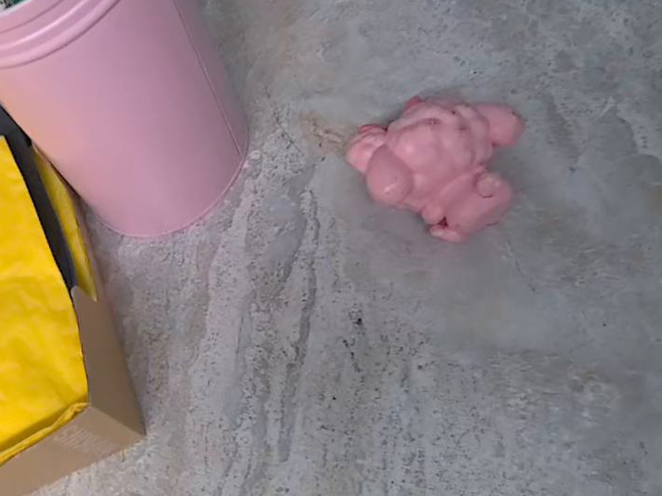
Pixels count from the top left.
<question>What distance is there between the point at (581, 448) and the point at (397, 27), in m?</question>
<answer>0.223 metres.</answer>
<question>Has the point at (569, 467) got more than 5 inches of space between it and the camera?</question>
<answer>Yes.</answer>
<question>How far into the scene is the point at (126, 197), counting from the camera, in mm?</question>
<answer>317 millimetres.</answer>
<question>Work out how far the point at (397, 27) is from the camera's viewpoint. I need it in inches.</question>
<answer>15.1 inches.</answer>
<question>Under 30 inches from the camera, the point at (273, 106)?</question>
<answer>Yes.</answer>
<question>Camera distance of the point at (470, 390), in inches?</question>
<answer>11.4 inches.</answer>
